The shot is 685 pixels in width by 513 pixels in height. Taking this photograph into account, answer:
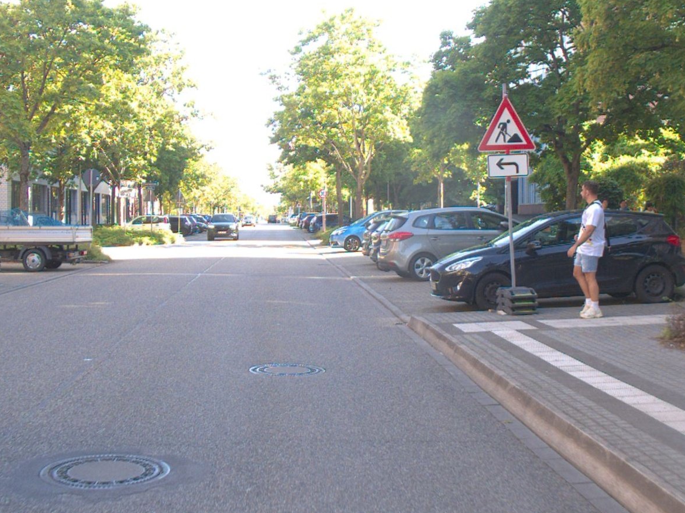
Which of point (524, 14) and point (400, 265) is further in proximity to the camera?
point (524, 14)

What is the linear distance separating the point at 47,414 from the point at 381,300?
10652mm

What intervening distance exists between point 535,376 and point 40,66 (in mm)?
29402

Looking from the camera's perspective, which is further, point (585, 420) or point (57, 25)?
point (57, 25)

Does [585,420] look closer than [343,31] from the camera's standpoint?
Yes

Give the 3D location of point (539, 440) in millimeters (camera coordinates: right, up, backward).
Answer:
(1374, -1229, -6749)

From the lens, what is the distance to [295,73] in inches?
1969

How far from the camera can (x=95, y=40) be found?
101 ft

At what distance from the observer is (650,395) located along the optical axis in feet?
23.7

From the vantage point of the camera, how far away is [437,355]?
10744mm

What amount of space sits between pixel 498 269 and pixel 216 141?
146 feet

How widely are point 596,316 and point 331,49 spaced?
39.3m

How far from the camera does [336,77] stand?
53392mm

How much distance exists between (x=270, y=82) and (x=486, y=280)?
37326mm

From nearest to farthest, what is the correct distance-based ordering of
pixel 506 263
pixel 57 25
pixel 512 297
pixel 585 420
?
pixel 585 420 → pixel 512 297 → pixel 506 263 → pixel 57 25

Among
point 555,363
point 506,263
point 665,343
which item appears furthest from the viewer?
point 506,263

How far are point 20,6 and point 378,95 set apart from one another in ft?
79.4

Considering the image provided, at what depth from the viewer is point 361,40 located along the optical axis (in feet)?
170

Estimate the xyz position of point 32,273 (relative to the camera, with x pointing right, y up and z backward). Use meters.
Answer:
(-8.36, -0.44, -25.14)

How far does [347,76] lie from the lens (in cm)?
5030

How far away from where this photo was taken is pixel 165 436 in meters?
6.75

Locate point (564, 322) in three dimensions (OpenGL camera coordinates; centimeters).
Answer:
(274, -77, -1189)

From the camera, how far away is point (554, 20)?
26.6m
